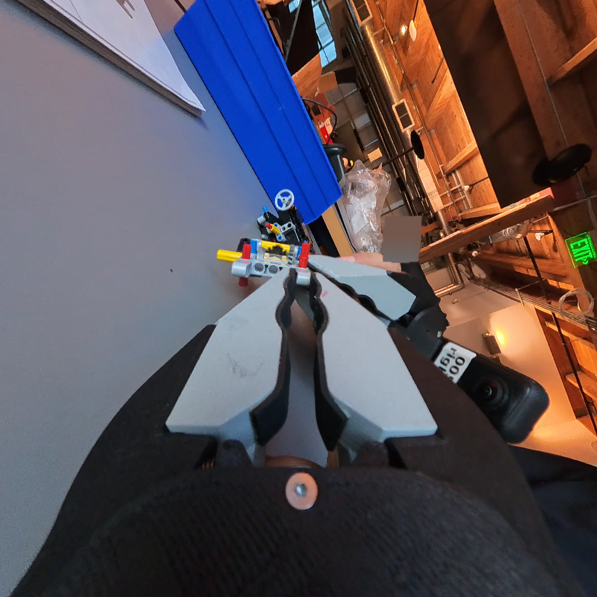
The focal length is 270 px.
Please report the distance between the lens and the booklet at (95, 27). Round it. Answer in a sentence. It's about 18 centimeters away.
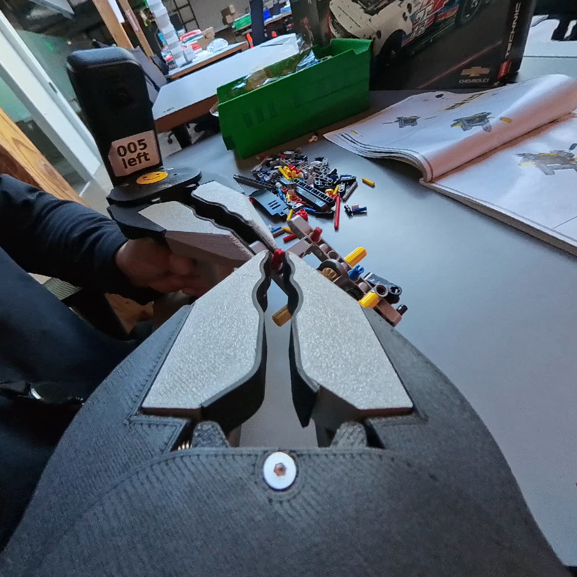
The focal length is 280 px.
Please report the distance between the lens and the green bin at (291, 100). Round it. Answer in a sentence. It's about 48 centimeters away.
